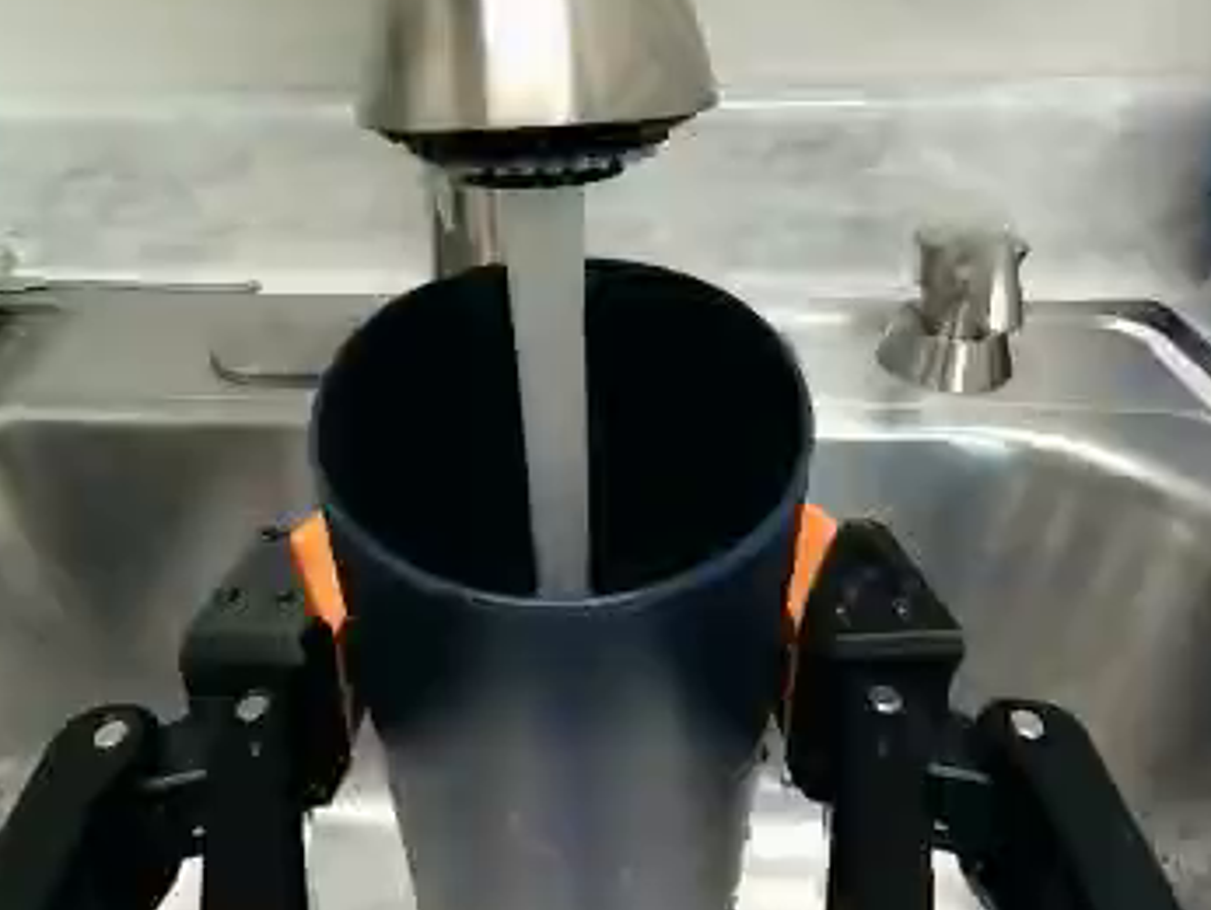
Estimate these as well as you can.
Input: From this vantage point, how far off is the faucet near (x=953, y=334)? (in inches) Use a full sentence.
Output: From the viewpoint of this photo, the faucet near (x=953, y=334) is 13.4 inches away.
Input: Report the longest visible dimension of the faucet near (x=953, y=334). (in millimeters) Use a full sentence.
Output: The estimate for the length of the faucet near (x=953, y=334) is 66 millimeters.
